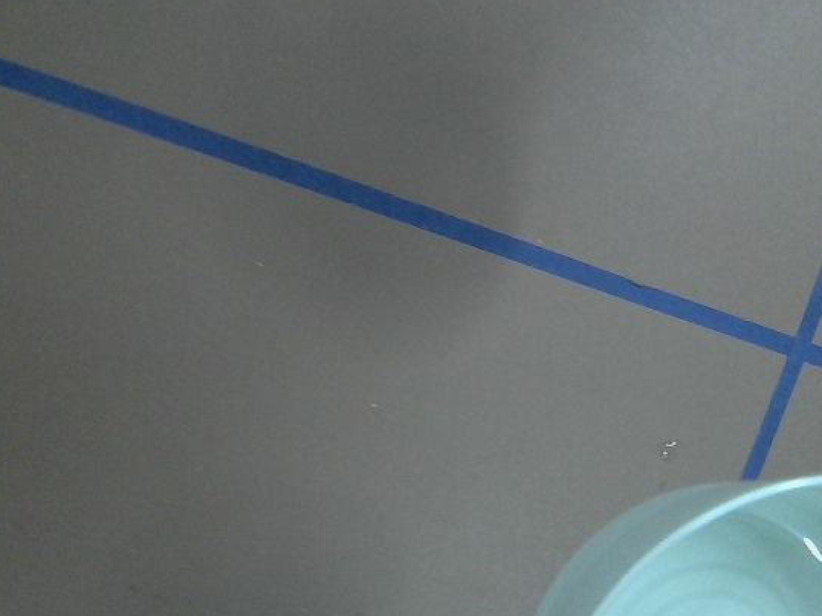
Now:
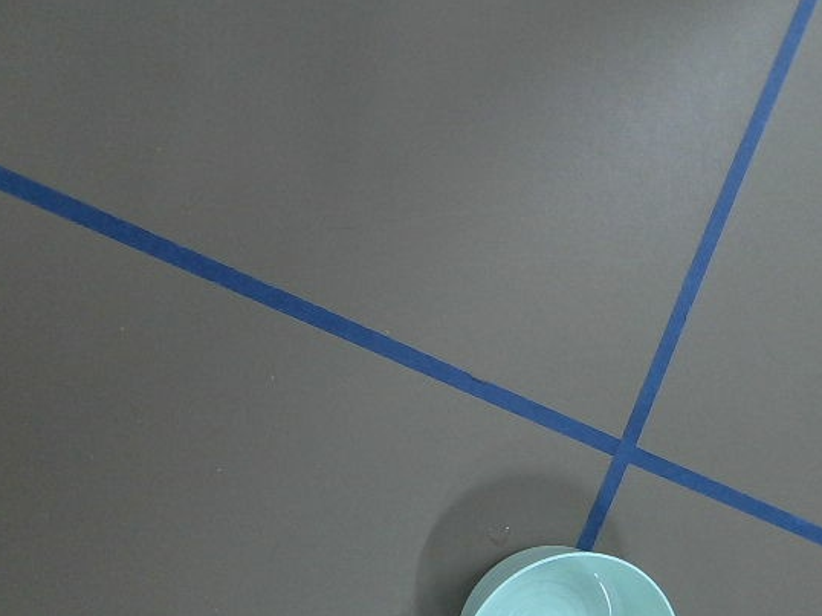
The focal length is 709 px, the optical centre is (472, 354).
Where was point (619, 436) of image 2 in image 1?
[793, 334]
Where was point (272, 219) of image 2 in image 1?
[404, 126]
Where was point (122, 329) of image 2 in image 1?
[262, 263]
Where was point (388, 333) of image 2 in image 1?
[538, 242]
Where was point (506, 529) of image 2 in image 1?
[675, 442]
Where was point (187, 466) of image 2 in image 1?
[342, 402]
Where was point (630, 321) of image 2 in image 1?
[800, 204]
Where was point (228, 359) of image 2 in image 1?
[373, 286]
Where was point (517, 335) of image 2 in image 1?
[676, 231]
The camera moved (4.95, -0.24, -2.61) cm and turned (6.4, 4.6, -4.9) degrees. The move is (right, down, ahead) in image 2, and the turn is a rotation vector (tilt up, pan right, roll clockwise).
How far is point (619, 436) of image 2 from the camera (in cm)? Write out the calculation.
In image 1: (793, 334)
Lens distortion: small
Corrected for the turn = (793, 334) rotated by (-6.4, -4.6, 4.9) degrees = (725, 437)
Shift in x = 725 - 619 = 106 px
Pixels from centre = 725 - 472 = 253 px
Depth = (focal length * move right - pixels from centre * move ahead) / shift = (709 * 4.95 - 253 * (-2.61)) / 106 = (3509.55 - (-660.33)) / 106 = 4169.88 / 106 = 39.3 cm
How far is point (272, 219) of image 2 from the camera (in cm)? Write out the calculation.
In image 1: (404, 126)
Lens distortion: small
Corrected for the turn = (404, 126) rotated by (-6.4, -4.6, 4.9) degrees = (365, 202)
Shift in x = 365 - 272 = 93 px
Pixels from centre = 365 - 472 = -107 px
Depth = (focal length * move right - pixels from centre * move ahead) / shift = (709 * 4.95 - (-107) * (-2.61)) / 93 = (3509.55 - 279.27) / 93 = 3230.28 / 93 = 34.7 cm
